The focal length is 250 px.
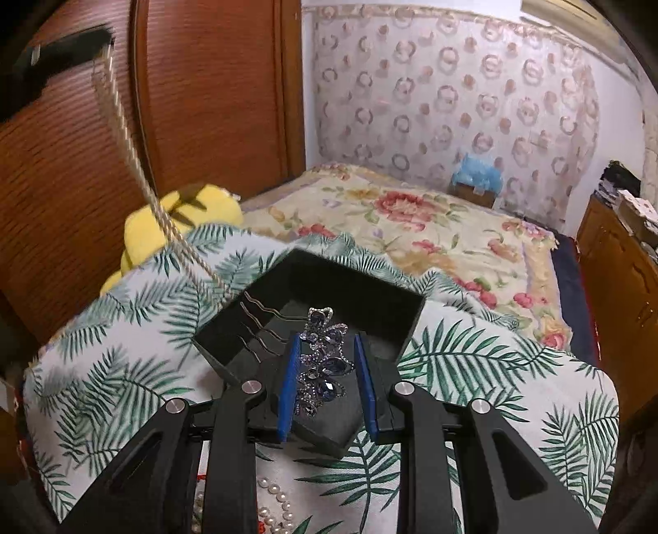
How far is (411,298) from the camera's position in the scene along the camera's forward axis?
7.43 inches

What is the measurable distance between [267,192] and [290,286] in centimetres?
95.6

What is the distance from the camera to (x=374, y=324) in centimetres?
22.4

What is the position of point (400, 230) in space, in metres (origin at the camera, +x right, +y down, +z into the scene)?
(0.267, -0.172, 0.898)

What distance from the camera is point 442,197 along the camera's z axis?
1115 mm

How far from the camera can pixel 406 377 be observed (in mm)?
192

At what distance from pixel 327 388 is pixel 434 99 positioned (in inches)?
78.69

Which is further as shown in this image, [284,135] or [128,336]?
[284,135]

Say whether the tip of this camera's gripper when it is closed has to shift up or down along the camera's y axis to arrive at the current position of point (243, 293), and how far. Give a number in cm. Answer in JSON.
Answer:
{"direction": "up", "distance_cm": 2.4}

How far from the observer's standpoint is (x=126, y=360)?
0.647 ft

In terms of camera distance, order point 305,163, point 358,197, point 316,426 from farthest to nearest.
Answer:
point 305,163, point 358,197, point 316,426

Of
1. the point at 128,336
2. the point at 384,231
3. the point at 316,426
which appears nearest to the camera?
the point at 316,426

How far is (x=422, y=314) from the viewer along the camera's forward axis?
0.786ft

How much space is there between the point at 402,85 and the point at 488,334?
6.416 ft

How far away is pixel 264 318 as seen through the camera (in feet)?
0.748

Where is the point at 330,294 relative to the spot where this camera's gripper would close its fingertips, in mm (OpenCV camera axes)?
(1, -20, 107)

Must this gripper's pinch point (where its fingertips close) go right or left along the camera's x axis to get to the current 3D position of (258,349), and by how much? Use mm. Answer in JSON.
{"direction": "left", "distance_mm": 63}

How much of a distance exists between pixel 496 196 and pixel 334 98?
1492 mm

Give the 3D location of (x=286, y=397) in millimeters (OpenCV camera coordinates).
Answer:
(-14, 40, 76)

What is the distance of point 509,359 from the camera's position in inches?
7.44

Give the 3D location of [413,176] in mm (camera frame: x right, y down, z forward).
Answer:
(684, -814, 1843)

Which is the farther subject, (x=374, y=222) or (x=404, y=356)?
(x=374, y=222)

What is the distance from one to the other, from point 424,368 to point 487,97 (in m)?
1.948

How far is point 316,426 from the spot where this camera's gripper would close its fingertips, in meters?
0.082

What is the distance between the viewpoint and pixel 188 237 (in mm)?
372

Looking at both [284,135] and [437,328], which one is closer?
[437,328]

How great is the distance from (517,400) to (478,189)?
1.716 metres
